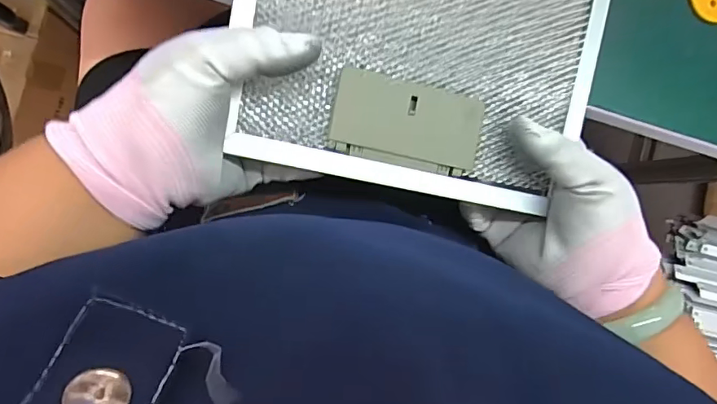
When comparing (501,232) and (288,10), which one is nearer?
(288,10)

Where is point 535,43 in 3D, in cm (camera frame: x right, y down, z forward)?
(10.6, -9.5, 29.8)

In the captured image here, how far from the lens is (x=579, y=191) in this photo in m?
0.27

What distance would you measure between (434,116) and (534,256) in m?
0.10

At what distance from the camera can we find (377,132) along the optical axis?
273 millimetres

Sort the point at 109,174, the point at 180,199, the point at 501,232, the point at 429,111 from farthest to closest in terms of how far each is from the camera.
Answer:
the point at 501,232
the point at 429,111
the point at 180,199
the point at 109,174

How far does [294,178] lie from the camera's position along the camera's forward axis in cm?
28.4

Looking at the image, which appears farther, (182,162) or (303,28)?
(303,28)

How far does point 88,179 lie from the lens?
22.6cm

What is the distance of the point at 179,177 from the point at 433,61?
0.495 ft

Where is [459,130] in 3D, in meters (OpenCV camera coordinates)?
(0.058, -0.041, 0.283)

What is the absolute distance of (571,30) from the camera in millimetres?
303

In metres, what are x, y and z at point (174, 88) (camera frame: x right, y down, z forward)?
(-0.082, -0.051, 0.222)

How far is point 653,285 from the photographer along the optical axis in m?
0.28

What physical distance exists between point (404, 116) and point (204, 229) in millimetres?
137

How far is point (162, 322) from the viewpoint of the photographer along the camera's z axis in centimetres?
13.3

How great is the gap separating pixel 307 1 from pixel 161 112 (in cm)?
10.4

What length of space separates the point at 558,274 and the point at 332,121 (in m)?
0.15

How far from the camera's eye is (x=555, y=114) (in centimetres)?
30.4

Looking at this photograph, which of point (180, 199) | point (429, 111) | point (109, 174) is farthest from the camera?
point (429, 111)

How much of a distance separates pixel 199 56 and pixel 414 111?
117mm

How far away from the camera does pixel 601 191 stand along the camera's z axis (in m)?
0.27

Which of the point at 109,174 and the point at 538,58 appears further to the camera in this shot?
the point at 538,58
